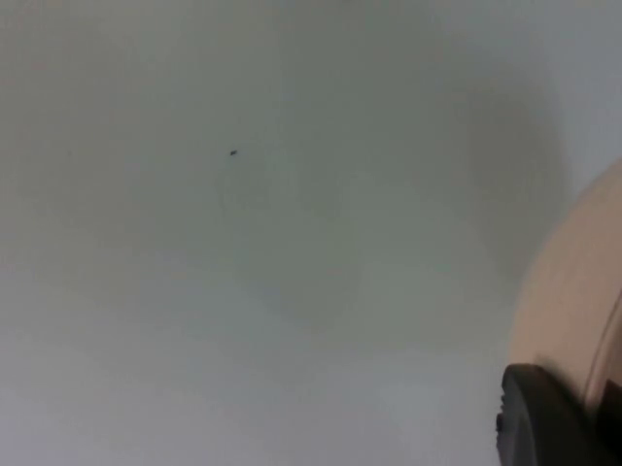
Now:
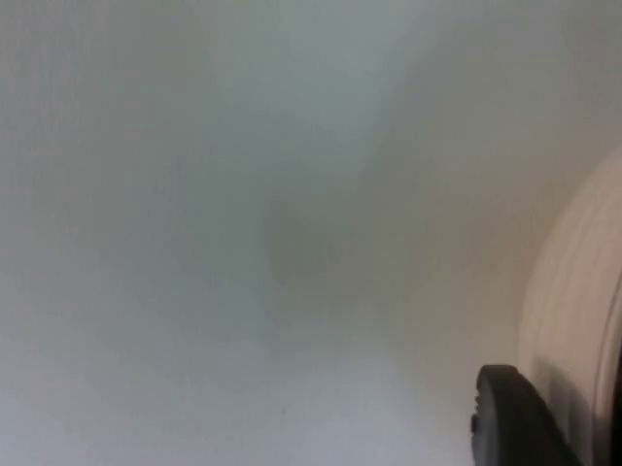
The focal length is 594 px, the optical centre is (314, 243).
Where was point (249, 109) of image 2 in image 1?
out of view
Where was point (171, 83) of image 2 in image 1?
out of view
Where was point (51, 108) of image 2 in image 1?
out of view
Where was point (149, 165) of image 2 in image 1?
out of view
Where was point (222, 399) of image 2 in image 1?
[21, 146]
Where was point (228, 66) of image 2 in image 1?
out of view
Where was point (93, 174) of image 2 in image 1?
out of view
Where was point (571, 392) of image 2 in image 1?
moved
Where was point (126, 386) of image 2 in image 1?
out of view
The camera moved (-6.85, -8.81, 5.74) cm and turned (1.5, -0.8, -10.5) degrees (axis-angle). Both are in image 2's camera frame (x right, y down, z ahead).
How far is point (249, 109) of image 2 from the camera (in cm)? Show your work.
Match in image 1: out of view, so can't triangulate
Depth by eye: about 15.3 cm
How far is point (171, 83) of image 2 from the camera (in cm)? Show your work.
Match in image 1: out of view, so can't triangulate
Depth by eye: about 14.9 cm
